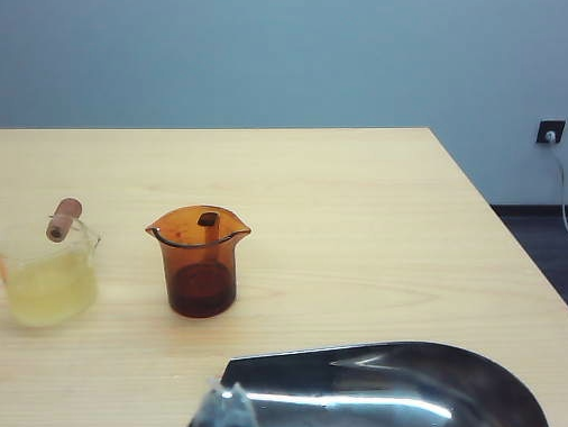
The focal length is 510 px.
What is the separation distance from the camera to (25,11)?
1629mm

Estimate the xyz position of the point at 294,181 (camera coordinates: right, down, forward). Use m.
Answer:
(0.012, -0.035, 0.564)

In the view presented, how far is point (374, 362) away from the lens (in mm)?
274

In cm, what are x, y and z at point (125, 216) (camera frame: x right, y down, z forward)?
(-15.4, 0.3, 49.2)

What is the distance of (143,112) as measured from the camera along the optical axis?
1826mm

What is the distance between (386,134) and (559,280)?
4.186ft

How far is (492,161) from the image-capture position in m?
1.973

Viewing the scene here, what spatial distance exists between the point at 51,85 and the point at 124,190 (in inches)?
56.31

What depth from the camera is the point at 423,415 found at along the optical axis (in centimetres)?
24.7

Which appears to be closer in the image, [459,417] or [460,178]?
[459,417]

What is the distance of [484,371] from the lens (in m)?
0.249

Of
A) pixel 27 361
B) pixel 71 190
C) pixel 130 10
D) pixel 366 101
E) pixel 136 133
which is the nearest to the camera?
pixel 27 361

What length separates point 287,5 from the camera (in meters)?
1.668

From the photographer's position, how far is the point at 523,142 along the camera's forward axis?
1.931m

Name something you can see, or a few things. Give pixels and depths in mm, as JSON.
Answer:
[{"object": "steel scoop", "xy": [391, 408], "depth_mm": 253}]

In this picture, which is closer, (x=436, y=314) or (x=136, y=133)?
(x=436, y=314)

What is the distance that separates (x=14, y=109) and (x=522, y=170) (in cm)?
189.4

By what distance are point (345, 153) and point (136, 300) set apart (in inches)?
13.76
